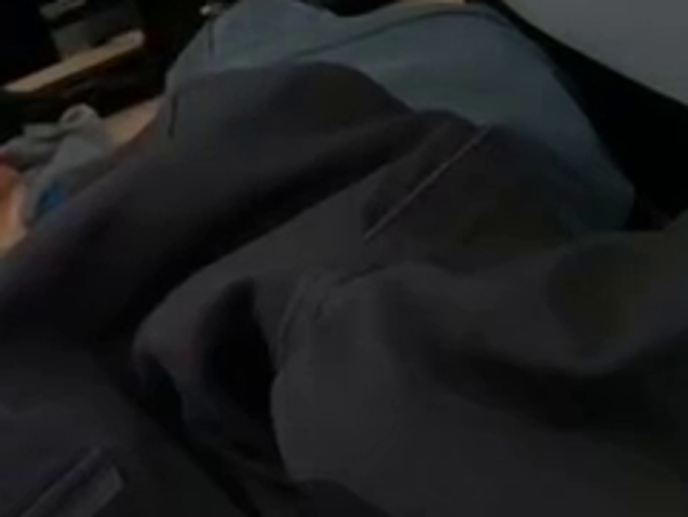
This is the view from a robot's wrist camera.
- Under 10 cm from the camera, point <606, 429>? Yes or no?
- No.
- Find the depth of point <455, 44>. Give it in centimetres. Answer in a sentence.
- The camera is separated from point <455, 44> by 40.3 cm.
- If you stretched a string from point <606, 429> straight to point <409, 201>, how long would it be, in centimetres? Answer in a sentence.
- Taking depth into account, point <606, 429> and point <409, 201> are 9.6 cm apart.
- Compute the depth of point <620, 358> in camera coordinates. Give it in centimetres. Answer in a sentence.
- Point <620, 358> appears at a camera distance of 17.4 cm.
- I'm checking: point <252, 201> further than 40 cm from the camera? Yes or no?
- No.
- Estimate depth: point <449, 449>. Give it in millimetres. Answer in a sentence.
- From where the picture was taken, point <449, 449> is about 166 mm away.
